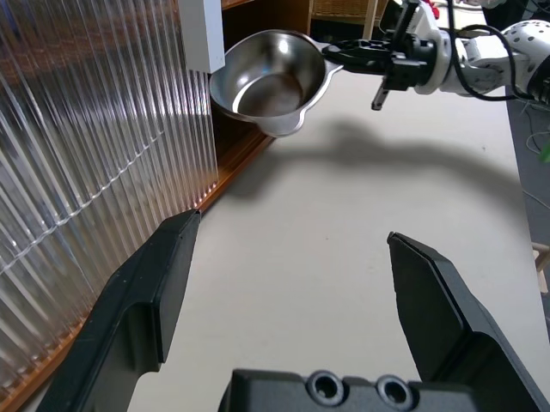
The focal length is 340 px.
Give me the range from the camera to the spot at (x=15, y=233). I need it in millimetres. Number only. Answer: 146
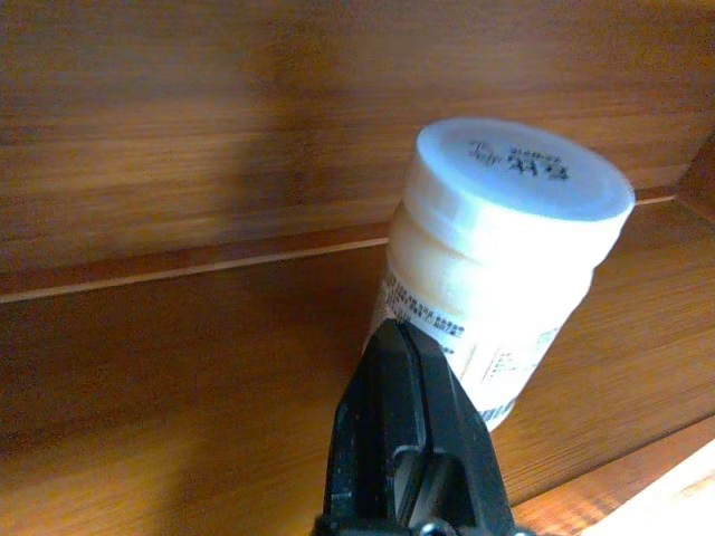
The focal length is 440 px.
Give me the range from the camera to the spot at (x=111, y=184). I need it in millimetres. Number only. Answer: 167
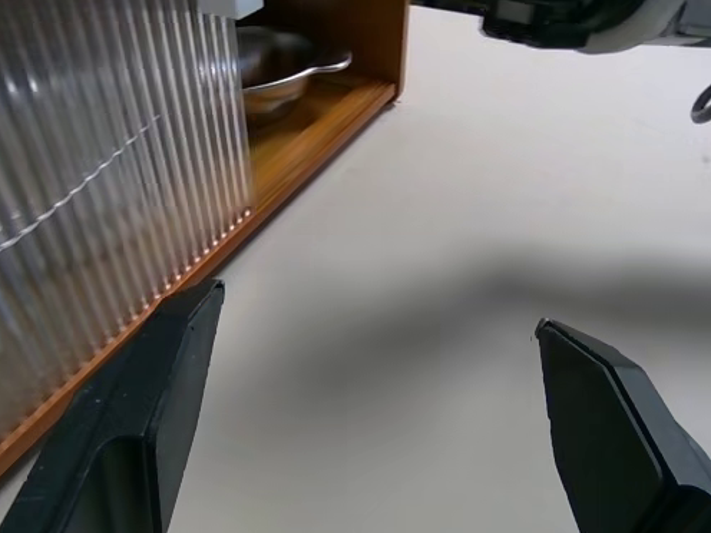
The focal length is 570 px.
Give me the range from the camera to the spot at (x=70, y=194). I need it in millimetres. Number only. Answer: 191
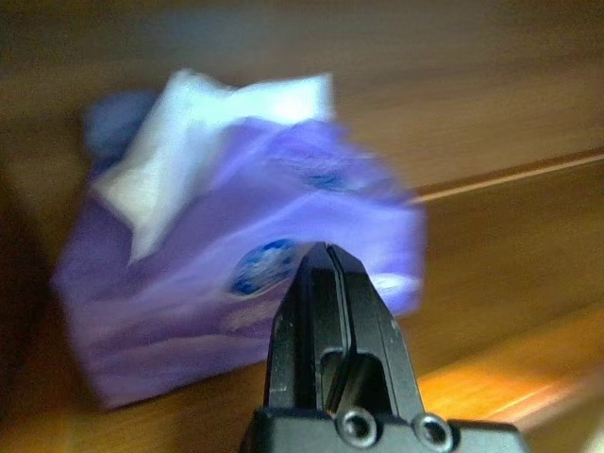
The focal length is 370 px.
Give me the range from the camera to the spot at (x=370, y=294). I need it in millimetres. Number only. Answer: 88
